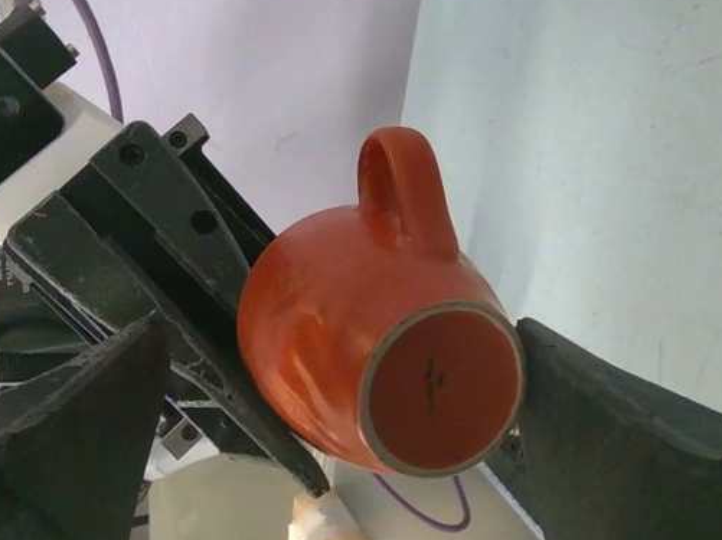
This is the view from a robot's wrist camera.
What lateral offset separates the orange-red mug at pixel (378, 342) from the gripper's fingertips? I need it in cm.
0.8cm to the right
